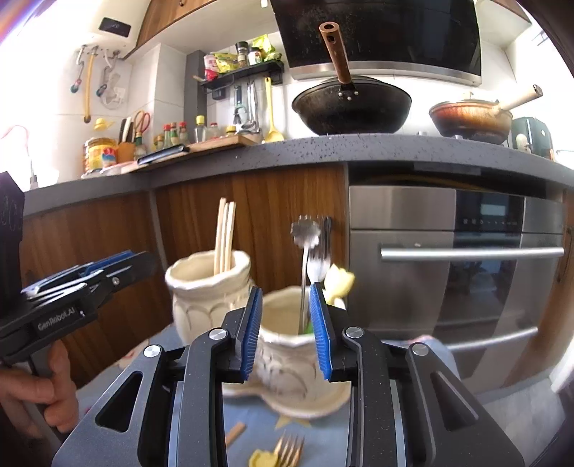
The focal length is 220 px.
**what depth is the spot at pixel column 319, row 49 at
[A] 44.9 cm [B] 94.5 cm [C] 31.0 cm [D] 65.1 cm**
[D] 65.1 cm

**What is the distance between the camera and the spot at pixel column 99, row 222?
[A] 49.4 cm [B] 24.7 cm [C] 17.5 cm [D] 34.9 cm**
[D] 34.9 cm

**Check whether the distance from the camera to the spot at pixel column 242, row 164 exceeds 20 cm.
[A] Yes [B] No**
[A] Yes

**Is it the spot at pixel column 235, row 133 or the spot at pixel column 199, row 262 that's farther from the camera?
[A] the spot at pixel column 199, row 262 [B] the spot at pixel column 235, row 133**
[B] the spot at pixel column 235, row 133

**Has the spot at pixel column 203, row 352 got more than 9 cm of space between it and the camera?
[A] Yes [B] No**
[B] No

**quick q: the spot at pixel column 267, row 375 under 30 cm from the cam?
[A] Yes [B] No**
[A] Yes

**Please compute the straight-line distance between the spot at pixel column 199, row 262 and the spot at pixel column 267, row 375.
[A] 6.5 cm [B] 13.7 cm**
[B] 13.7 cm

